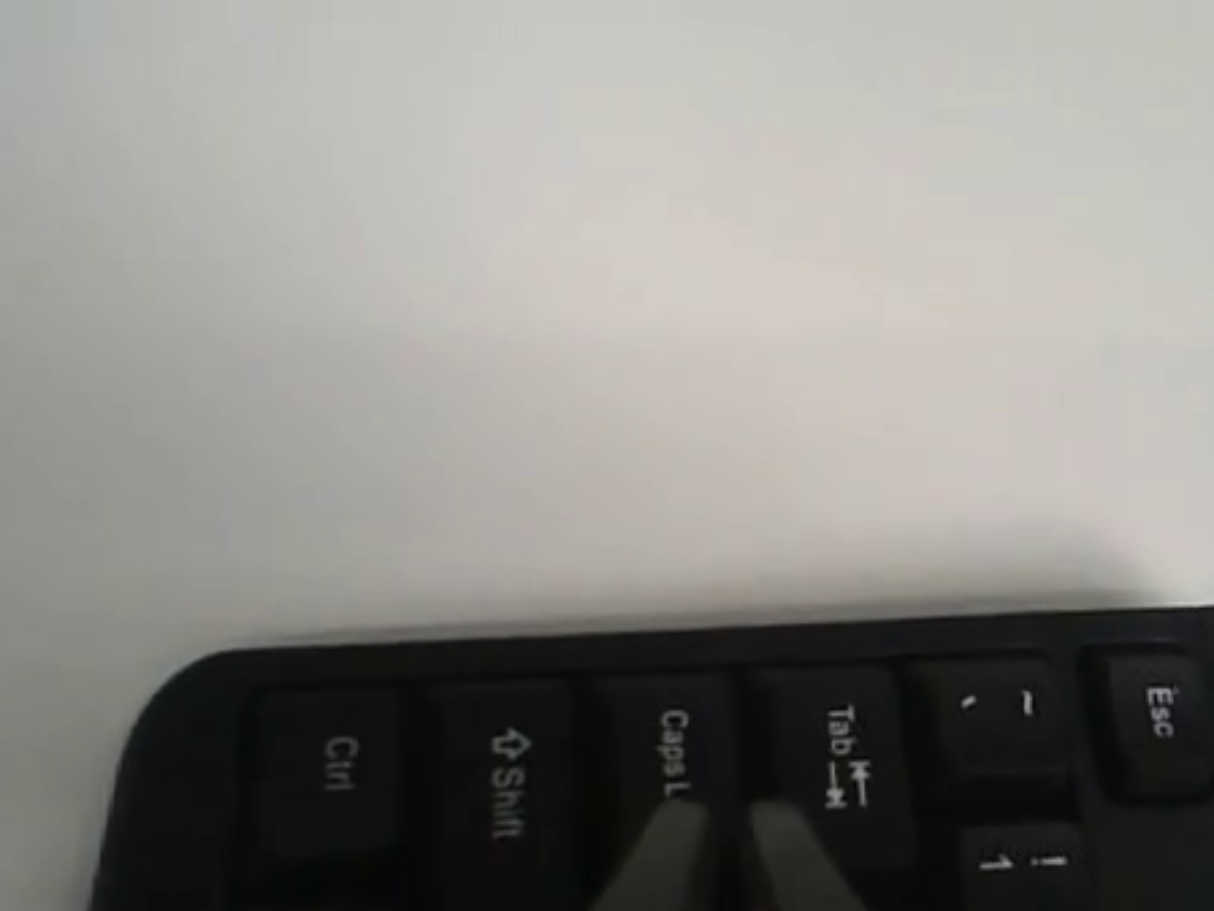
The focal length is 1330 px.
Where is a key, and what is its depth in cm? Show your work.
Position in the image: (833, 719)
Edge pixels: (782, 795), (905, 777)
Size in the image = √((905 - 782)² + (795 - 777)²) = 124 px
Actual size ≈ 1.4 cm
Depth = focal length × actual size / size in the image = 1330 × 1.4 / 124 = 15.0 cm
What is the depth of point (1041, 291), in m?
0.202
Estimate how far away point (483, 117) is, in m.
0.205
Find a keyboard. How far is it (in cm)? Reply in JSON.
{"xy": [1074, 812], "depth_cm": 15.2}
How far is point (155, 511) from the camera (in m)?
0.176
